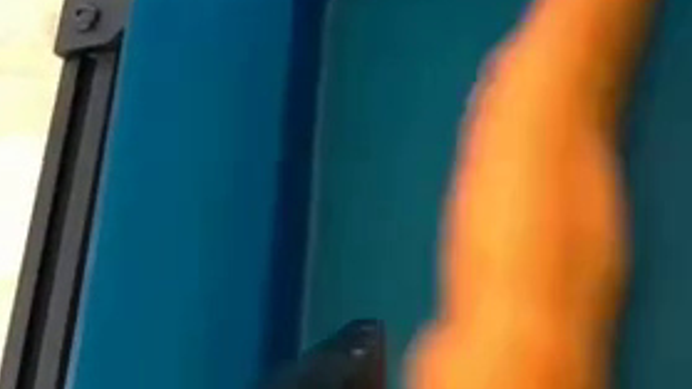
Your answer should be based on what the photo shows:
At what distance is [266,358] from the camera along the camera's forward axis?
193mm

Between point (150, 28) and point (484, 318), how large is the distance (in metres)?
0.093

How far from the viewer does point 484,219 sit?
15.6 centimetres

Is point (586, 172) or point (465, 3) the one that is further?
point (465, 3)

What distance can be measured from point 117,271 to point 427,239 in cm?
7.4

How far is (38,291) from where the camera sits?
228 millimetres

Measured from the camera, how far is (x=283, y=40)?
217mm

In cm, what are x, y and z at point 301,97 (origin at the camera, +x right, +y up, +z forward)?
(-1.1, 2.6, 22.0)

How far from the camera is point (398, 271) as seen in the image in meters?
0.199

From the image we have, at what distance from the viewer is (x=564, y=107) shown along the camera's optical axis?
165 mm

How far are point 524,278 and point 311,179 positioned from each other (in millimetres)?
84

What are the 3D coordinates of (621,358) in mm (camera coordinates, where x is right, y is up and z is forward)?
(61, -36, 171)

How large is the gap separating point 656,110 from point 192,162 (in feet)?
0.356

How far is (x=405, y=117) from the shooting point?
21.4 cm

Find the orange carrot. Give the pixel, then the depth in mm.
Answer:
[536,211], 153 mm

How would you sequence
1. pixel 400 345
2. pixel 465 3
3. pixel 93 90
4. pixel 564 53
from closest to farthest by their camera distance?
1. pixel 564 53
2. pixel 400 345
3. pixel 465 3
4. pixel 93 90

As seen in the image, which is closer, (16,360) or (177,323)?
(177,323)

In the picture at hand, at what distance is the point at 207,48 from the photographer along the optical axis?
0.627ft
